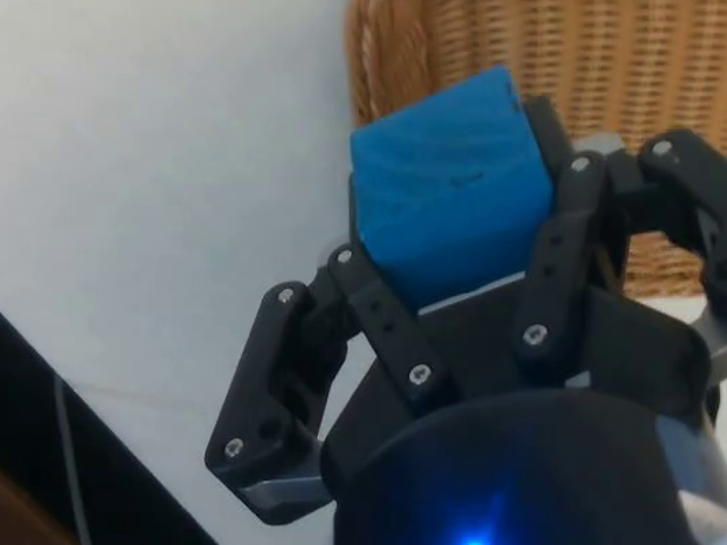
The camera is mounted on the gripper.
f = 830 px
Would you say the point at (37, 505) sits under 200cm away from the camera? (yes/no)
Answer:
Yes
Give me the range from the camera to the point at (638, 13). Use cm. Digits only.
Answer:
38.0
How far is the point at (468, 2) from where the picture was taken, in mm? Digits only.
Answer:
385
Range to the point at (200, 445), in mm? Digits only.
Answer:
693
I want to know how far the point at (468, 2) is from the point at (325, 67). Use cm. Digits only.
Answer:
8.1
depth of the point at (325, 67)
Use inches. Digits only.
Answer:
16.7
